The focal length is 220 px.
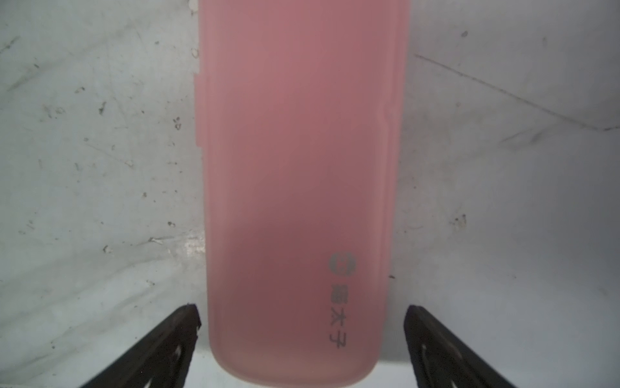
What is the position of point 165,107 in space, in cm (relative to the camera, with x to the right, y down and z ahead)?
(-6.3, -3.7, 9.9)

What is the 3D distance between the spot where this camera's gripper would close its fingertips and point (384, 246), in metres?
0.05

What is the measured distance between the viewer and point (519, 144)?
3.75 inches

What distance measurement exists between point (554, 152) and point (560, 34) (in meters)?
0.04

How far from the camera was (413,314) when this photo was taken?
0.10 metres

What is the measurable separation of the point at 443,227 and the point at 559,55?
0.265 feet

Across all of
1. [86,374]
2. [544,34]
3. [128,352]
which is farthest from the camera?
[86,374]

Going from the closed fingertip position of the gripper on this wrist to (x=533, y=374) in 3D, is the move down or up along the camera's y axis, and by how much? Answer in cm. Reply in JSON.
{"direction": "down", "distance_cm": 3.3}

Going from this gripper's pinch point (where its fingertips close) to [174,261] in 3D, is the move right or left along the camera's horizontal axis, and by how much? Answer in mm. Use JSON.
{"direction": "left", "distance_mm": 64}

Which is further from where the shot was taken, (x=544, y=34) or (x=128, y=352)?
(x=544, y=34)

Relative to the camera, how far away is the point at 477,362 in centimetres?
6.6

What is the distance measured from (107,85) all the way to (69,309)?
0.354 feet

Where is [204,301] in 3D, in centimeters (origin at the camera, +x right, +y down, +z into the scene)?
(-4.9, 5.0, 10.9)

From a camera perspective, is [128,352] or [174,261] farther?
[174,261]

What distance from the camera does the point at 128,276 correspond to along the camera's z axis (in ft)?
0.36

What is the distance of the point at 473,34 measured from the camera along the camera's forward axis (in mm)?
91

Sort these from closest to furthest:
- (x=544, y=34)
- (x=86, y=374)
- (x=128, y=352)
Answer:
(x=128, y=352)
(x=544, y=34)
(x=86, y=374)

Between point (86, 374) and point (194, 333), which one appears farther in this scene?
point (86, 374)

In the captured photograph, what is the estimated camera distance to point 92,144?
0.10m

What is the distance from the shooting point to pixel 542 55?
9.1cm

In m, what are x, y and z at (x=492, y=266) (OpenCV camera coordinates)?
(0.089, 0.032, 0.102)

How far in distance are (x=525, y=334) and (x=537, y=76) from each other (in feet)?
0.36

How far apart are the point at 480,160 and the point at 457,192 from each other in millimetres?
16

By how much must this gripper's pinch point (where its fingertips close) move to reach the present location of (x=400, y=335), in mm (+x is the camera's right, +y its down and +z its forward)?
(48, 15, 13)

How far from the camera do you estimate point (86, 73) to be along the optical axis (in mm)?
99

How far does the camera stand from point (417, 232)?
10.1 centimetres
